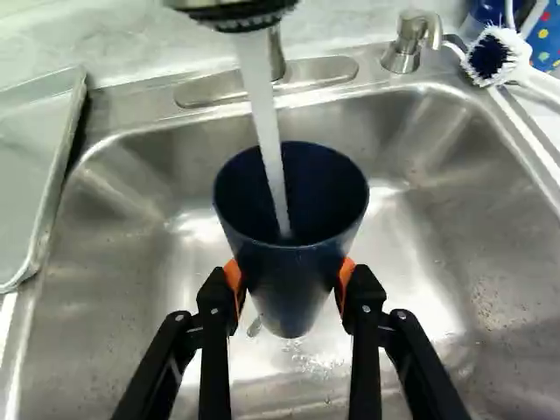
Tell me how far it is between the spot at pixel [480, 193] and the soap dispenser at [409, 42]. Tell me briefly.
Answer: That's roughly 22.4 cm.
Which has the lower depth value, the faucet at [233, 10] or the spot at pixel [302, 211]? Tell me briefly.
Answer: The faucet at [233, 10] is closest.
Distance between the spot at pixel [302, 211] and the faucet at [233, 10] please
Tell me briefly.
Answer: I'd say 12.5 cm.
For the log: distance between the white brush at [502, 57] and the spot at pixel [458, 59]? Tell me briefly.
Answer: It comes to 8.1 cm.
